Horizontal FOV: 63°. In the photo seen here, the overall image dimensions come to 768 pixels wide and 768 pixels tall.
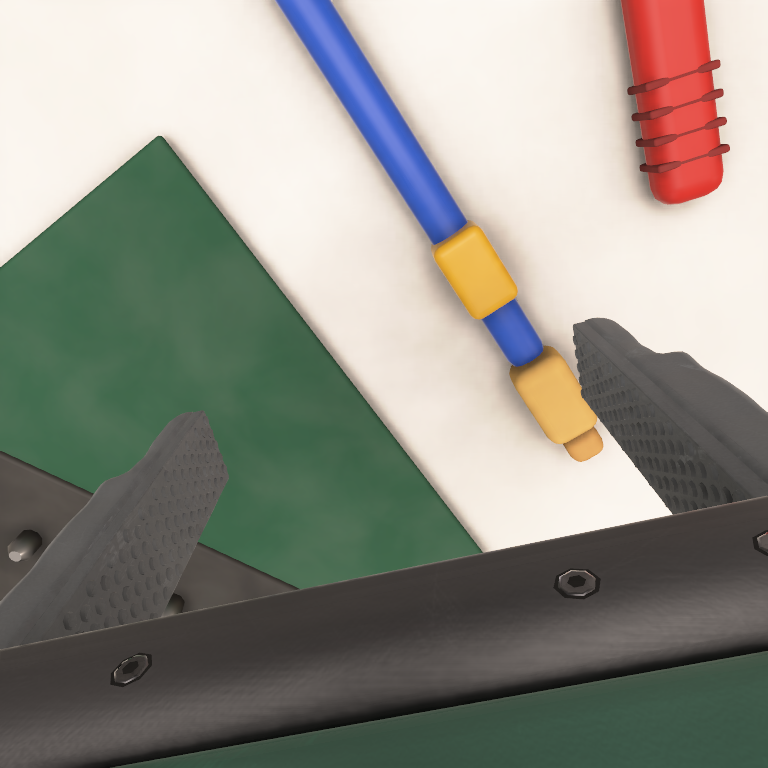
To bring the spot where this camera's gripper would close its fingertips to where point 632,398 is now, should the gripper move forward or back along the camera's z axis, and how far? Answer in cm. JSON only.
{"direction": "back", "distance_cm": 5.1}

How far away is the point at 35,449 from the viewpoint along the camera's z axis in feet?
0.977

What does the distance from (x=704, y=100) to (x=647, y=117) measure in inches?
0.79

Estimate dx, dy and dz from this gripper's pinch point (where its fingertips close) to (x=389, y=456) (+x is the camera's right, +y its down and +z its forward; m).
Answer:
(0.000, 0.029, 0.112)

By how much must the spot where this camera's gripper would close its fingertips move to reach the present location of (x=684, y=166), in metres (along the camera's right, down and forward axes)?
(0.112, -0.089, 0.052)

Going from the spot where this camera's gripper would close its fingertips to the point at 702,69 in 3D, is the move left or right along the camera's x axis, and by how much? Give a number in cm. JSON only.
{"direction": "right", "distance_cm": 11.3}

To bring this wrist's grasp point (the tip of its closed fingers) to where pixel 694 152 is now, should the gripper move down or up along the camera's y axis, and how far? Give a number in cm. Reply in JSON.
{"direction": "up", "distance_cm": 9.4}

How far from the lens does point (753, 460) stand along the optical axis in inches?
3.73

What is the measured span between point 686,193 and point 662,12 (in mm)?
64

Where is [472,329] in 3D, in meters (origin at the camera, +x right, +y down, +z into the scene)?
(0.040, -0.025, 0.281)

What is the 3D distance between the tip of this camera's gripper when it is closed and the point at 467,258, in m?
0.086

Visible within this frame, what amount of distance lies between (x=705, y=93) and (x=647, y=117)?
0.021m

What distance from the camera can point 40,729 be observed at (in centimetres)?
6.5

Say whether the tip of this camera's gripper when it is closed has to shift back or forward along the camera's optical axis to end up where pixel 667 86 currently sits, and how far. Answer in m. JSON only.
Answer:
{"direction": "forward", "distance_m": 0.042}

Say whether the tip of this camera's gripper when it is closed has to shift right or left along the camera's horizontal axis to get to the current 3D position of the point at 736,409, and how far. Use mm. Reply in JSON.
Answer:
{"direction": "right", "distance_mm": 60}

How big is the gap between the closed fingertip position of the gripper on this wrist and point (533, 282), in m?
0.120

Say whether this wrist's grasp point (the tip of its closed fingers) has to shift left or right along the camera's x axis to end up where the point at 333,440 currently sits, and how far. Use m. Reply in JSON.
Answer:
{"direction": "left", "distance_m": 0.027}

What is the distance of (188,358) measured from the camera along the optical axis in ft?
0.922

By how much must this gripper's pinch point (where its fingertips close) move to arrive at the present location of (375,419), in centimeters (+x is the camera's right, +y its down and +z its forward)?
(-0.7, 1.1, 10.6)

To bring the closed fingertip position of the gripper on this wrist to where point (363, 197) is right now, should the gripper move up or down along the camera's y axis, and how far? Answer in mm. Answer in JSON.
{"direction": "up", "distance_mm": 84}
